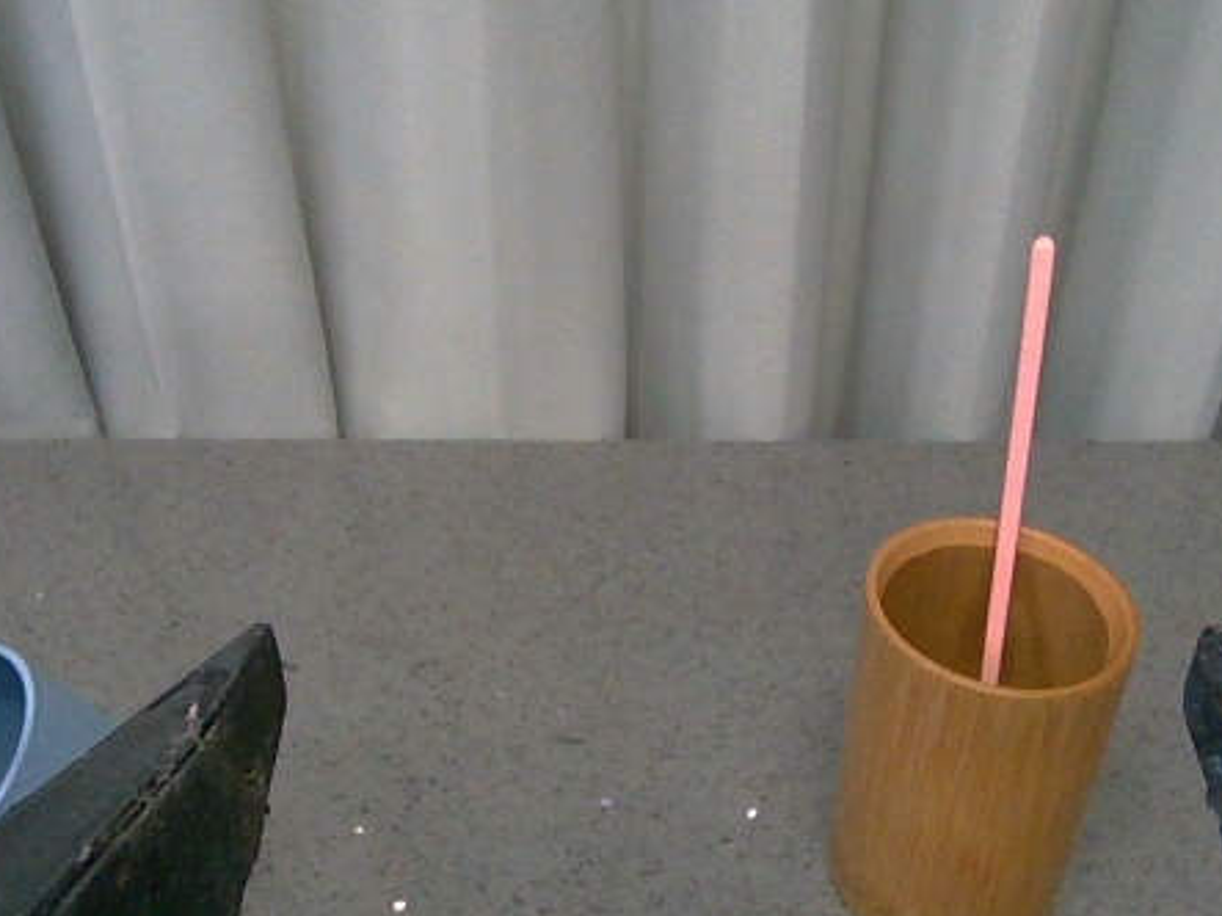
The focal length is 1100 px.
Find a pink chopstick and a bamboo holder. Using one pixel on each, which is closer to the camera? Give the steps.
Pink chopstick: at (1030, 360), depth ≈ 35.6 cm
Bamboo holder: at (969, 779), depth ≈ 32.3 cm
Comparison: 32.3 < 35.6
Closer to the camera: bamboo holder
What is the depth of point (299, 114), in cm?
58.4
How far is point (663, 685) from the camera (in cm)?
48.1
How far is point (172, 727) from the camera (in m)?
0.082
